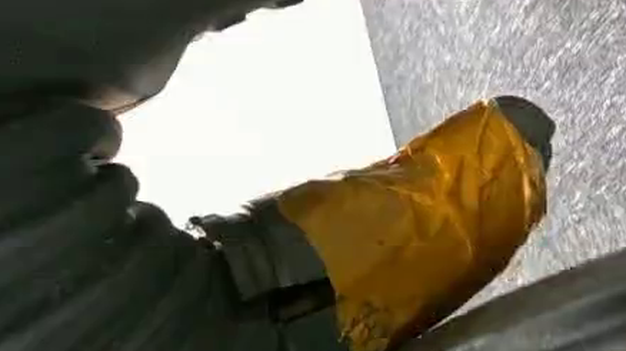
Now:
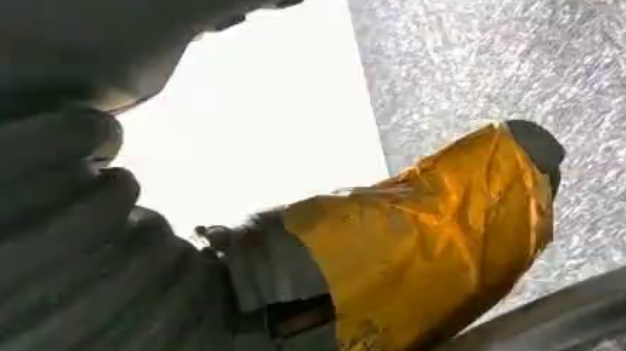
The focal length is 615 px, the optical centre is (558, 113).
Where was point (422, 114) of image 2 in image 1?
[425, 68]
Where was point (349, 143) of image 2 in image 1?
[352, 95]
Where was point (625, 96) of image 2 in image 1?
out of view
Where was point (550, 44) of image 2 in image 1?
out of view
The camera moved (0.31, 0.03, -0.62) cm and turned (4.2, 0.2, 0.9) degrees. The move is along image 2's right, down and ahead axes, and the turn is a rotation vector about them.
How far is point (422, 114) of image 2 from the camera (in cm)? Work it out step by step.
Match in image 1: (425, 68)
Lens distortion: small
Corrected for the turn = (425, 68) rotated by (-4.2, -0.2, -0.9) degrees = (423, 115)
Disparity in x = 423 - 422 = 1 px, too small to triangulate
Depth ≈ 124.0 cm
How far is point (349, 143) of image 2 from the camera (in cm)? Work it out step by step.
Match in image 1: (352, 95)
Lens distortion: small
Corrected for the turn = (352, 95) rotated by (-4.2, -0.2, -0.9) degrees = (350, 143)
Disparity in x = 350 - 349 = 1 px, too small to triangulate
Depth ≈ 134.0 cm
